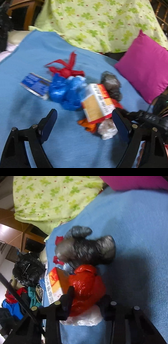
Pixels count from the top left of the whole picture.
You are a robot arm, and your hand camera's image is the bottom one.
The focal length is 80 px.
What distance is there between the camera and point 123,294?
10.6 centimetres

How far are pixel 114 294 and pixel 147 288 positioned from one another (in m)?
0.060

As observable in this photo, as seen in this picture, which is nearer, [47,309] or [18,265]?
[47,309]

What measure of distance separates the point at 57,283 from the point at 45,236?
43.24 inches

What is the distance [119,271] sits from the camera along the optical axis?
0.130 metres

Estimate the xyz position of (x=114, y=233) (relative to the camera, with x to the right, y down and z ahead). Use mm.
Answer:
(71, -64, 169)

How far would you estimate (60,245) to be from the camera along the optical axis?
5.91 inches

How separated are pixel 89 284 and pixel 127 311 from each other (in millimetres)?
57

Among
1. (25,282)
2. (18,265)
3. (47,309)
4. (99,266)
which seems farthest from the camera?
(18,265)

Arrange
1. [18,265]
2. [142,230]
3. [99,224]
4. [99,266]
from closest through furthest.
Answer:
[142,230], [99,266], [99,224], [18,265]

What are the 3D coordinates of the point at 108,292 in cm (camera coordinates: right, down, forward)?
(4.5, 5.9, 13.0)

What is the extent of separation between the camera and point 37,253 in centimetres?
97.1

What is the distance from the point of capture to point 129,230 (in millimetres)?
138

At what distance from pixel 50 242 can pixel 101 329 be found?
682 mm

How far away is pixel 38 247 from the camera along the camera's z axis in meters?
1.032

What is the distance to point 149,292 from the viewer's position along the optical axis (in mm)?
75

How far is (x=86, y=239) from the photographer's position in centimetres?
15.3

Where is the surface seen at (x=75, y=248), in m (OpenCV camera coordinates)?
(-0.015, -0.021, 0.137)

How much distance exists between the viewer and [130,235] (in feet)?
0.440

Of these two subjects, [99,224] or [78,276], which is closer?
[78,276]

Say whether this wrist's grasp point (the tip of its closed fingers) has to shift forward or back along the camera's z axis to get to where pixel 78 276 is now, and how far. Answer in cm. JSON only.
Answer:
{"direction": "back", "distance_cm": 2.1}

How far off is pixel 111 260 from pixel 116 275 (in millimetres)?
32

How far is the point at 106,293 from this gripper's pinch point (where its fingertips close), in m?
0.044

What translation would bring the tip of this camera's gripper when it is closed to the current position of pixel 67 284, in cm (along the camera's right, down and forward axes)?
(-3.1, -0.4, 0.6)

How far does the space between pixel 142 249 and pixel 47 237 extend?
85.8 centimetres

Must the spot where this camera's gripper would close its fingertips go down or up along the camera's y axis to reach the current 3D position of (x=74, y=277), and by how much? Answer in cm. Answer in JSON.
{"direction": "up", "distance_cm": 2.2}

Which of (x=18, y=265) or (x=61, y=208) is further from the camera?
(x=18, y=265)
